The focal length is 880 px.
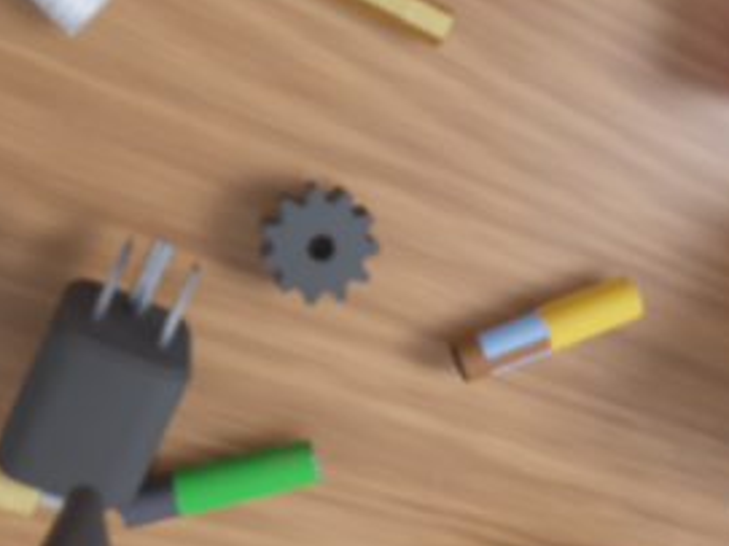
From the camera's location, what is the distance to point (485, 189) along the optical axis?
0.20 meters

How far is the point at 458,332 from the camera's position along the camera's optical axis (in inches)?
8.06

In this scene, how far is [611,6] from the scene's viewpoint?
191mm

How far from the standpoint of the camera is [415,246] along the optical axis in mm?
197

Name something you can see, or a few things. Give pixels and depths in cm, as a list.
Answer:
- gear [326, 259]: 18.4 cm
- battery [221, 482]: 19.3 cm
- plug [100, 385]: 15.3 cm

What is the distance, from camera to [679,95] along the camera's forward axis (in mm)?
199

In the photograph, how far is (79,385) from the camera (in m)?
0.15

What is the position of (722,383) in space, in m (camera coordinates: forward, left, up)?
(0.222, -0.092, -0.028)

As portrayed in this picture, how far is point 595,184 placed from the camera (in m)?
0.20

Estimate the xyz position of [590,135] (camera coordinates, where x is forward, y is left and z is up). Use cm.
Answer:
(19.8, -5.1, 3.0)

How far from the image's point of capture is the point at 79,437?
6.10 inches
